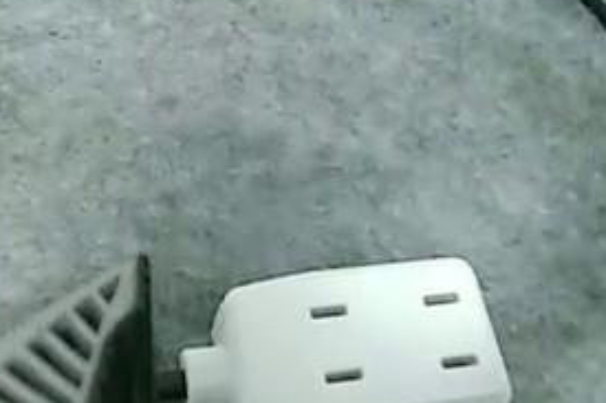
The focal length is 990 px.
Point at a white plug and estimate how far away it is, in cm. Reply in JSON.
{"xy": [340, 362], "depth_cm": 17.4}
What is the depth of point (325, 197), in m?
0.214
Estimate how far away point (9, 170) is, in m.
0.202
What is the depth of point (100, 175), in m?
0.206
